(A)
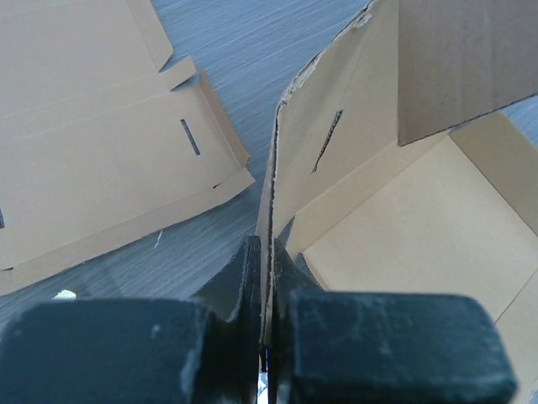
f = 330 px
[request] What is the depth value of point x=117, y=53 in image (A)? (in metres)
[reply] 0.383 meters
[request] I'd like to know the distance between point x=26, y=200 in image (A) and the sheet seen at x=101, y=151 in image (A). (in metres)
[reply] 0.083 meters
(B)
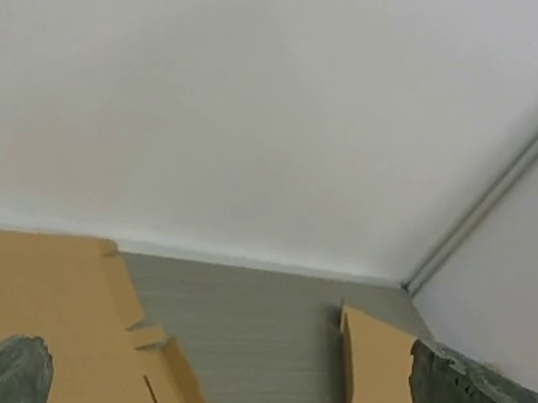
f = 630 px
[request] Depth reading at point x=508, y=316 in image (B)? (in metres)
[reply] 1.027 meters
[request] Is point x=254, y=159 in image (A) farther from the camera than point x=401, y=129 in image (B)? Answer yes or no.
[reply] No
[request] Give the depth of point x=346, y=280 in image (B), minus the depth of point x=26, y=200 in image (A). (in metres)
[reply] 0.763 meters
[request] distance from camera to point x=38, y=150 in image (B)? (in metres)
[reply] 0.764 meters
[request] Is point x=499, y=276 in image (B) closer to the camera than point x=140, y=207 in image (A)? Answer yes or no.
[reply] No
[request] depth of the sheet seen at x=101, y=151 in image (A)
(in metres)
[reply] 0.344 meters
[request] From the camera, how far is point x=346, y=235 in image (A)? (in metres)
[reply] 0.351 meters
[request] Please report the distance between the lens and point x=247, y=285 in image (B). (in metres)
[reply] 0.934 meters
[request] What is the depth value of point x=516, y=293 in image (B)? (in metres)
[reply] 1.026 meters
